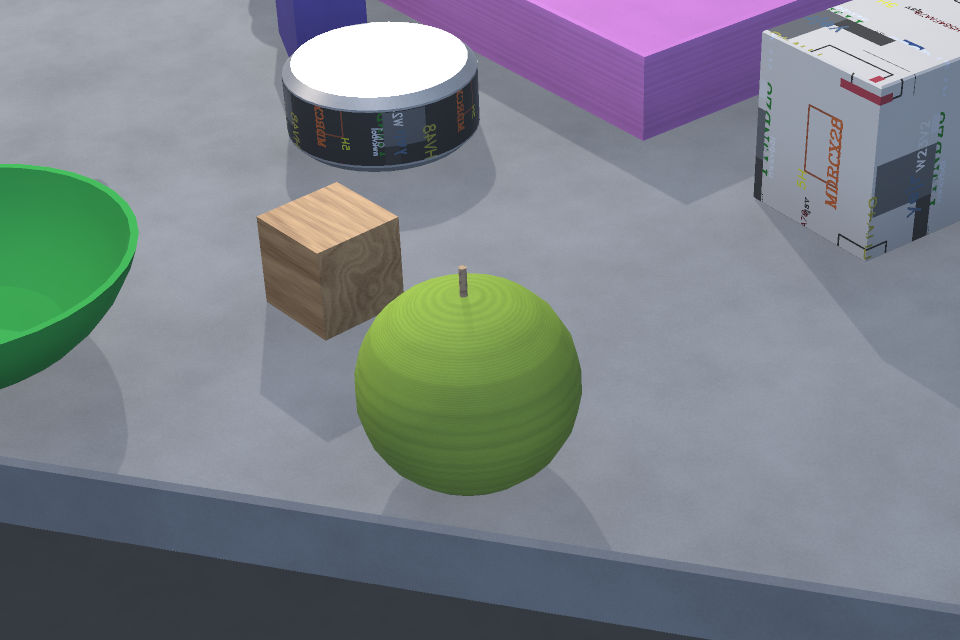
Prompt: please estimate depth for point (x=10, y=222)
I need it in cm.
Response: 70 cm

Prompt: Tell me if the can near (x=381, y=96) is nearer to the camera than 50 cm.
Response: nope

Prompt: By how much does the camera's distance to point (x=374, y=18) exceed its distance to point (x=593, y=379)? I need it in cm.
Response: 27 cm

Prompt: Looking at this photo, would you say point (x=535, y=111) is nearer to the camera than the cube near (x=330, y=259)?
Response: nope

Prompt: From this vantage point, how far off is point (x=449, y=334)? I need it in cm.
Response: 54 cm

